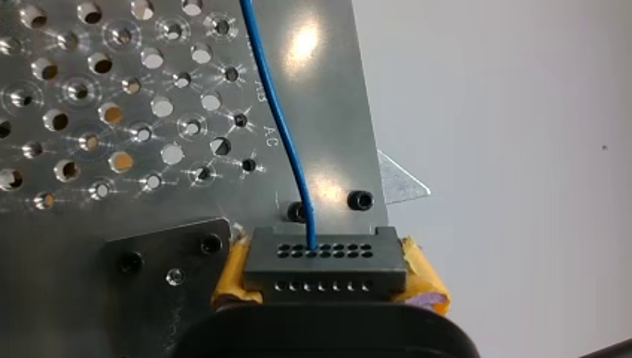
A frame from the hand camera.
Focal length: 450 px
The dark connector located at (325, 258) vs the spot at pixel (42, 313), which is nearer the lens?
dark connector located at (325, 258)
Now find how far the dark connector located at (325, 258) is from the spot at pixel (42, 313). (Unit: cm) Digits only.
12.9
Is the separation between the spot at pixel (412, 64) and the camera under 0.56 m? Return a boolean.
true
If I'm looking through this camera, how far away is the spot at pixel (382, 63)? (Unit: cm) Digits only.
23.7
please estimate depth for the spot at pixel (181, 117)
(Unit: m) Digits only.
0.189
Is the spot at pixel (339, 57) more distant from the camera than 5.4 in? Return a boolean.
true
